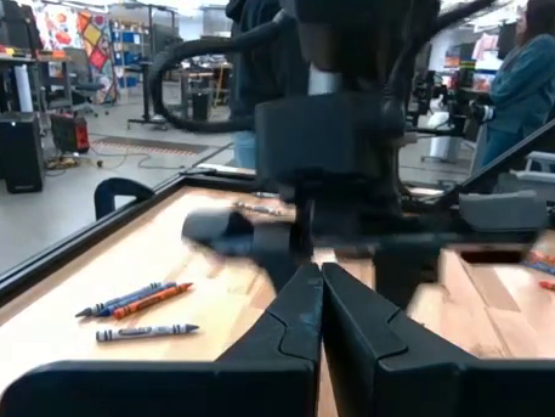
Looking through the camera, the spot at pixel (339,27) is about 0.18m away.
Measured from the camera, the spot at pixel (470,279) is 0.51m away.
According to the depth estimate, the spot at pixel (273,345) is 0.06m from the camera.
